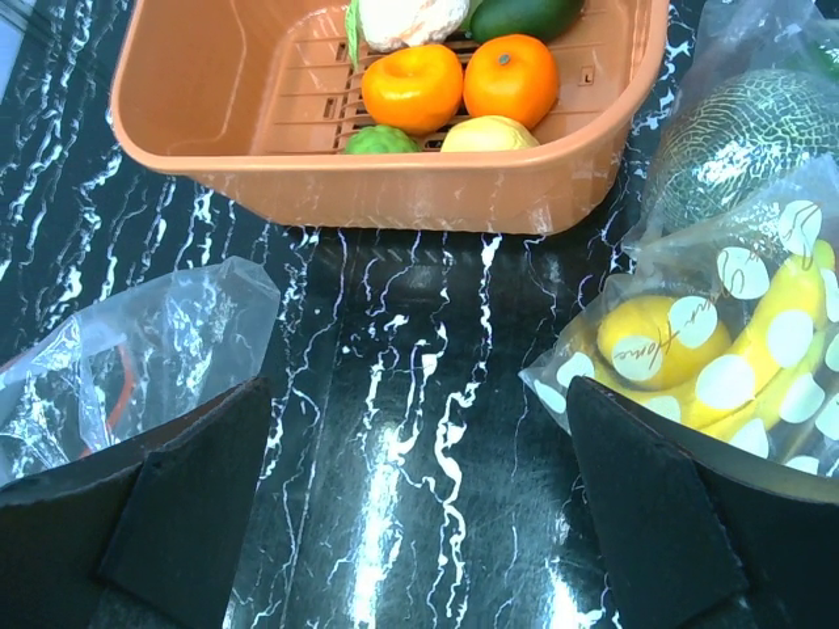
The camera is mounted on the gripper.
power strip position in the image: not in the image
